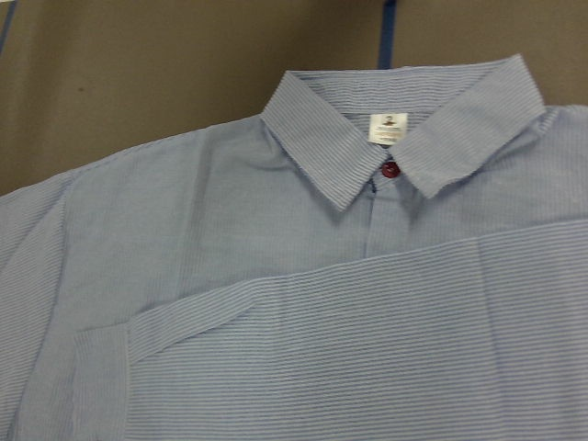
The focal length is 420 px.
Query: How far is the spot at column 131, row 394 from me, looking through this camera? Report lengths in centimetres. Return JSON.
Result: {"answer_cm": 29.8}
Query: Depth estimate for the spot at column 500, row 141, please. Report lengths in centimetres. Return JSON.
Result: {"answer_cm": 27.0}
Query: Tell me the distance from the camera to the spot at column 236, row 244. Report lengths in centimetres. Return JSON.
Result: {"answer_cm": 30.9}
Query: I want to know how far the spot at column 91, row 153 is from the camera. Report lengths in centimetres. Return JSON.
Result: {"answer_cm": 37.2}
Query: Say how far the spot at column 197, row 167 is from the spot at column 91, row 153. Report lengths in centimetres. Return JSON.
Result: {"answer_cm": 10.8}
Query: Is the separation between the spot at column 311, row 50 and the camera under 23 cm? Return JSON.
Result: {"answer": false}
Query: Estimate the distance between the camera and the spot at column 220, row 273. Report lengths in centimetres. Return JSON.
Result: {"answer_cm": 30.6}
